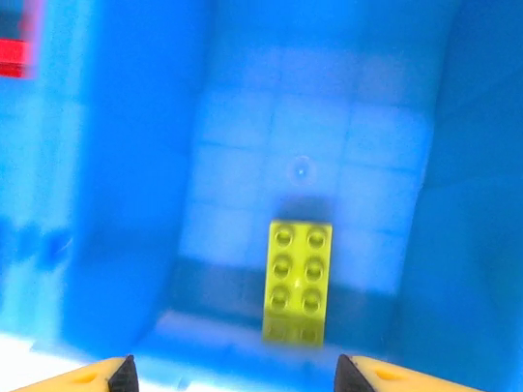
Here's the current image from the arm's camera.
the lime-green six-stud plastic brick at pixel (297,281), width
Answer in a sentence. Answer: That'd be about 32 millimetres.
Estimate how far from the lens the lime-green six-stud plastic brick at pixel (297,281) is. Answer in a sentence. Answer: It's about 197 millimetres away.
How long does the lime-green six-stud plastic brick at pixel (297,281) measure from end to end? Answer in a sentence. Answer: It measures roughly 64 millimetres.
